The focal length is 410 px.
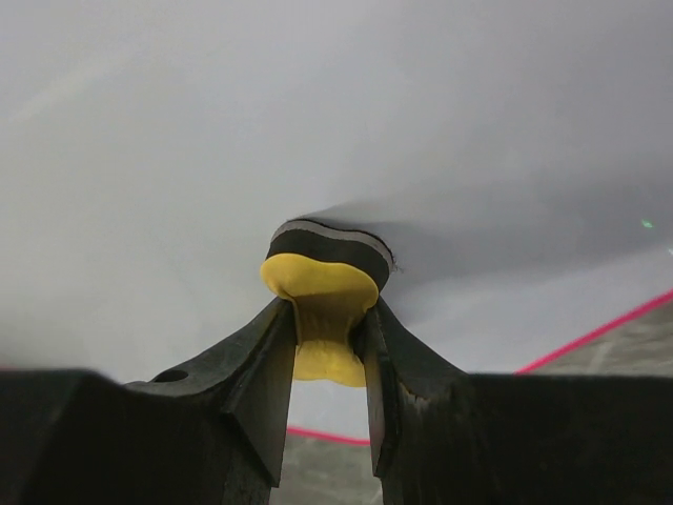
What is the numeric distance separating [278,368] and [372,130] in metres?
0.069

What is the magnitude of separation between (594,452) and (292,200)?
0.109m

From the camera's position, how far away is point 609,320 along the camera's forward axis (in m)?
0.188

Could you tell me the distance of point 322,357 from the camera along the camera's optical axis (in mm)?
143

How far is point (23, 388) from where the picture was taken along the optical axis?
34mm

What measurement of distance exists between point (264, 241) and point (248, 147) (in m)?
0.036

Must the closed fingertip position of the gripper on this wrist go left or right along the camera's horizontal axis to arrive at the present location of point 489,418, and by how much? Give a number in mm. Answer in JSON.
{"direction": "right", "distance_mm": 17}

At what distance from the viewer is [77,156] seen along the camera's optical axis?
0.125 meters

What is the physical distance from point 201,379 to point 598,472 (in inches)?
2.43

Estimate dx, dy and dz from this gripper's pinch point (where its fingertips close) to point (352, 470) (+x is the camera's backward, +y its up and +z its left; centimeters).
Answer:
(-19.5, -16.6, -1.2)

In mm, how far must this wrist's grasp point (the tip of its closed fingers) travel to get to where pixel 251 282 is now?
31

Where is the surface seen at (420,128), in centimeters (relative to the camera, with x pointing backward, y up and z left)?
(-11.6, 3.4, -2.1)

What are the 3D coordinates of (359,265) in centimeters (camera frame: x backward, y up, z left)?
(-11.7, -0.4, -0.4)

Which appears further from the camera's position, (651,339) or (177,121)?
(651,339)

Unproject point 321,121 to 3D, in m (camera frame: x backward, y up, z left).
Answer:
(-0.112, 0.035, 0.006)

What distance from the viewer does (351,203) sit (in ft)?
0.429

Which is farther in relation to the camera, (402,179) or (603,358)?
(603,358)

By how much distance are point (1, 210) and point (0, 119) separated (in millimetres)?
42

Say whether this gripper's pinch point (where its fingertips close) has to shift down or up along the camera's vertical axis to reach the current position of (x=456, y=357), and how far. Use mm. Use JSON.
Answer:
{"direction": "down", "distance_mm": 32}

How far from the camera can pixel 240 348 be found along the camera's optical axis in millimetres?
91

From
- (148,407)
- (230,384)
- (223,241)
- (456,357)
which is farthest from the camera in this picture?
(456,357)

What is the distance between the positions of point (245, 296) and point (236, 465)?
0.302 ft

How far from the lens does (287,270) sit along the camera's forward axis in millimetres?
118

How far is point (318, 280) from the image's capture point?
0.389 feet

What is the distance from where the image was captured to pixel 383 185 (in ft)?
0.416

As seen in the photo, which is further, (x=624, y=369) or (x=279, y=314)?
(x=624, y=369)

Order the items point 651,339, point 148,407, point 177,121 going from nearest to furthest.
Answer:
point 148,407 < point 177,121 < point 651,339
